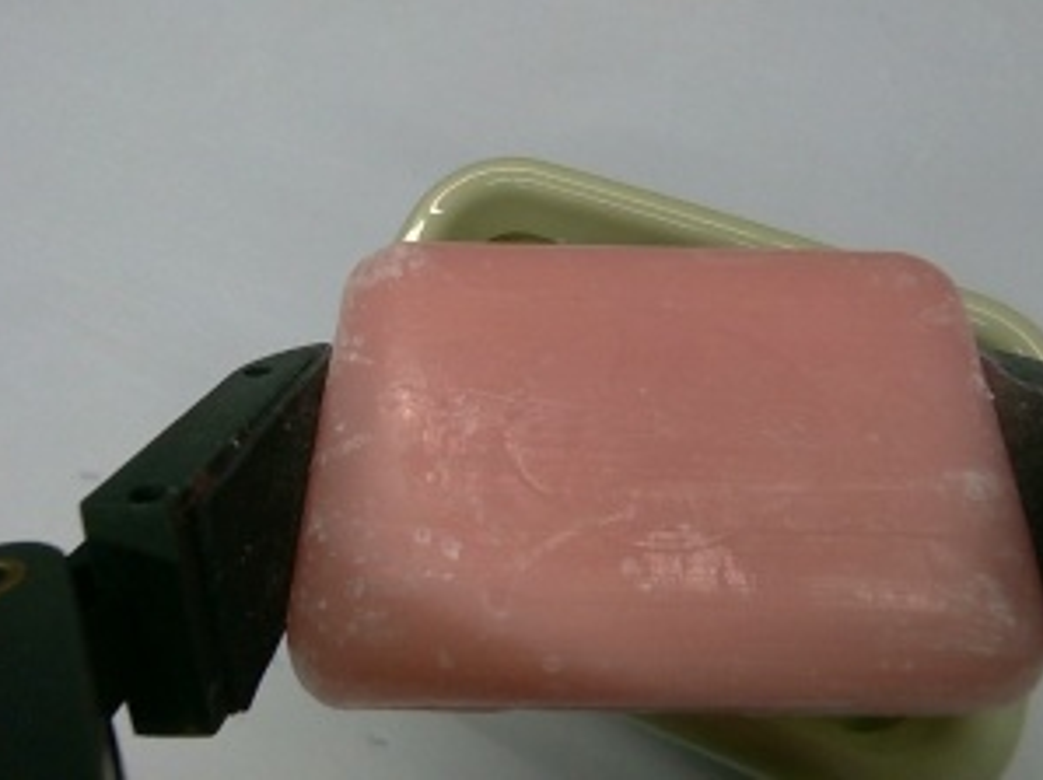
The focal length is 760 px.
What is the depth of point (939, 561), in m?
0.072
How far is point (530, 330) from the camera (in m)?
0.084
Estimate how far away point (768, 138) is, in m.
0.186
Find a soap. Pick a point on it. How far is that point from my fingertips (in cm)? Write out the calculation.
Where the fingertips would meet: at (643, 404), depth ≈ 11.2 cm
Soap: at (663, 508), depth ≈ 7.4 cm
Ahead = object depth − fingertip depth = 7.4 − 11.2 = -3.8 cm
Right of the fingertips ≈ -0.1 cm
Down from the fingertips ≈ 0.8 cm
Distance = √(ahead² + right² + down²) = √((-3.8)² + (-0.1)² + 0.8²) = 3.9 cm
